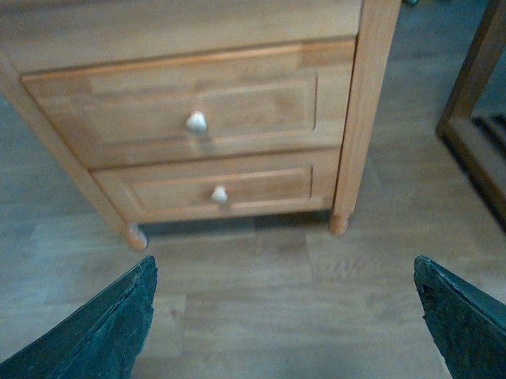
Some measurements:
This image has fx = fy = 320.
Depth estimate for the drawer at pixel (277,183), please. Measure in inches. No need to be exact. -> Approx. 20 in
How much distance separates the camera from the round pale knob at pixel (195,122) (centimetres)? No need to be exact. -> Approx. 39 cm
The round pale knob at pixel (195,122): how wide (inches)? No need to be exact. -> Approx. 1 in
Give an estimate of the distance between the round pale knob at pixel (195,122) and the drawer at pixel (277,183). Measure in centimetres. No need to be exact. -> Approx. 18 cm
